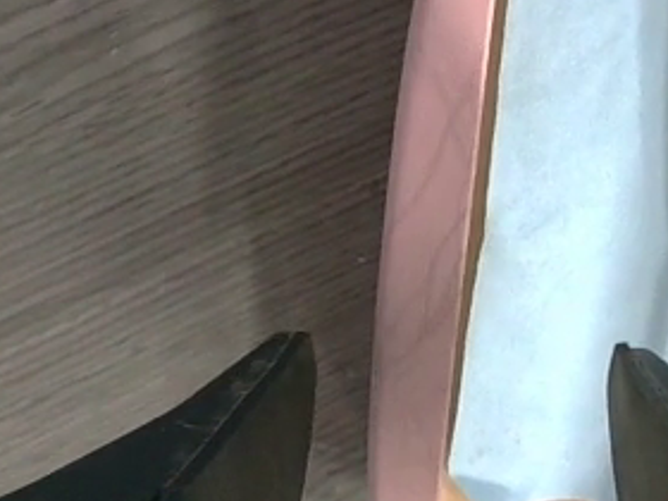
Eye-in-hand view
Which one is deeper in the image, pixel column 239, row 399 or pixel column 385, row 51? pixel column 385, row 51
So how far away from us is pixel column 642, row 468 in this picture? Use cm. Digits only. 11.5
i need the depth for pixel column 370, row 137
Use cm. Digits only. 18.4
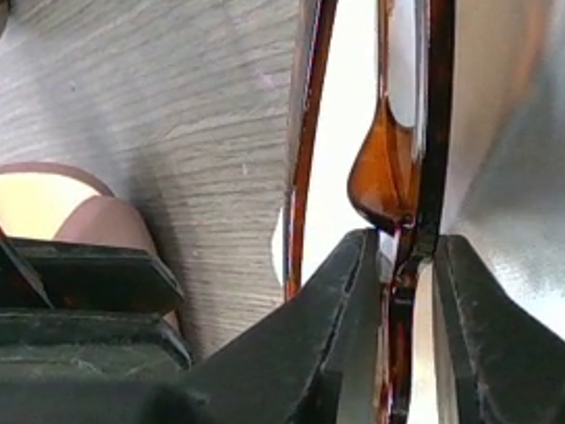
Which one is deeper in the image, pixel column 431, row 100 or pixel column 46, row 385? pixel column 431, row 100
So how far away from us is pixel column 437, row 113 in this picture? Use cm. Digits only. 11.6
i need the depth for pixel column 536, row 368
Use cm. Digits only. 8.1
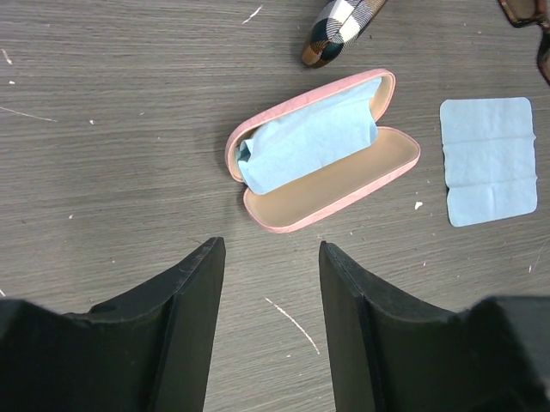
Which one is deeper in the image, pixel column 248, row 123 or pixel column 271, row 340? pixel column 271, row 340
So how far away from us is pixel column 337, row 314 in this picture? Use cm. Digits only. 10.4
i need the depth for pixel column 184, row 89
Use cm. Digits only. 27.2
